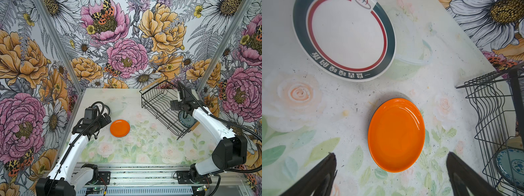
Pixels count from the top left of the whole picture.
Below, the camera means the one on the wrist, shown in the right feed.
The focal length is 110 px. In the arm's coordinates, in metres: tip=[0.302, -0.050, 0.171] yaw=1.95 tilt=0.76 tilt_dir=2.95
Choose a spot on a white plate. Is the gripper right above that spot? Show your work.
White plate: at (343, 38)
Spot straight below the gripper: (356, 133)
Offset right in the image: about -0.036 m
Offset up in the image: about 0.172 m
Image right, in the arm's axes = (cos(yaw), sin(yaw)) = (cos(1.95), sin(1.95)) = (-0.370, 0.929)
Image up, in the arm's axes = (-sin(yaw), cos(yaw)) = (-0.929, -0.370)
Move = offset right * image right + offset up * image up = -0.036 * (-0.370, 0.929) + 0.172 * (-0.929, -0.370) = (-0.146, -0.097) m
Target = tip + move = (0.302, -0.050) + (-0.146, -0.097) = (0.156, -0.147) m
Distance to move = sqrt((-0.146)^2 + (-0.097)^2) = 0.175 m
Lined up (within 0.02 m)? 0.175 >= 0.02, so no
